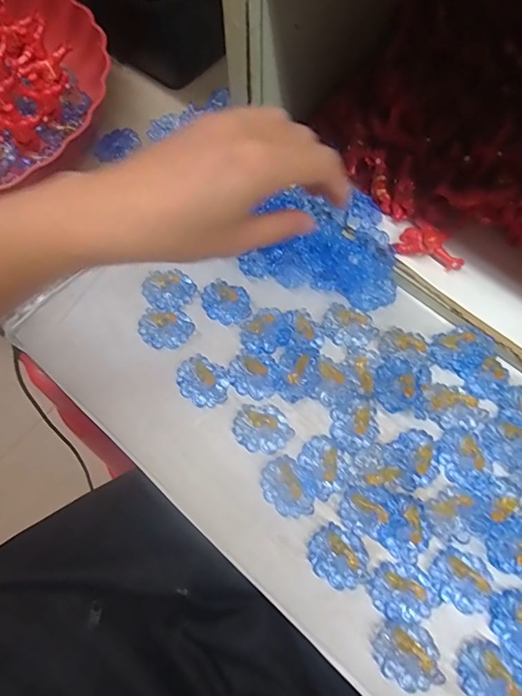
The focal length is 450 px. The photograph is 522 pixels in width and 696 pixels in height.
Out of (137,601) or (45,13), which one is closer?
(137,601)

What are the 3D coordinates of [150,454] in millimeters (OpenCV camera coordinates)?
(-71, 69, 290)

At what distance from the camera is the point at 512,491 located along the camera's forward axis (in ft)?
0.901

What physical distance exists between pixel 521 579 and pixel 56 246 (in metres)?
0.306

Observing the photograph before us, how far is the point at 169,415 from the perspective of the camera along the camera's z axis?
0.987ft

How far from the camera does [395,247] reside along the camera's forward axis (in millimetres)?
317

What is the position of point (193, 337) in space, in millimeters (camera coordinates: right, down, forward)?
(-48, -8, 320)

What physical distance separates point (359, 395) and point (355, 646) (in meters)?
0.143

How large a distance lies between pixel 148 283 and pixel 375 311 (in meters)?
0.167

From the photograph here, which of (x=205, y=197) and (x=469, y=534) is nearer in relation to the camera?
(x=205, y=197)

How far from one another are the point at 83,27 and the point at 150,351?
288 mm

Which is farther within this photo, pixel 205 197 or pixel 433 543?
pixel 433 543

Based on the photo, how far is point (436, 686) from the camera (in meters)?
0.243

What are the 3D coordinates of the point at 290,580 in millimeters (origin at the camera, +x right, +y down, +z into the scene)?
(17, 136, 264)

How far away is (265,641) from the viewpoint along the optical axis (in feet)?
1.057

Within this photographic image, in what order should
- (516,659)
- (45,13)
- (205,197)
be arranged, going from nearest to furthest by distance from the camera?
1. (205,197)
2. (516,659)
3. (45,13)

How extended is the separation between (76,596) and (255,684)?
137 millimetres

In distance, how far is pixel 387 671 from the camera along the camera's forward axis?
24.6cm

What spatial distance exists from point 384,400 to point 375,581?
0.351 feet

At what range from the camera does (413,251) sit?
315mm

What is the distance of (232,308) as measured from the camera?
1.066 feet

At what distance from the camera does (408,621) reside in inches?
10.02

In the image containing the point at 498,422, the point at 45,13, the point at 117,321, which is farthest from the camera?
the point at 45,13
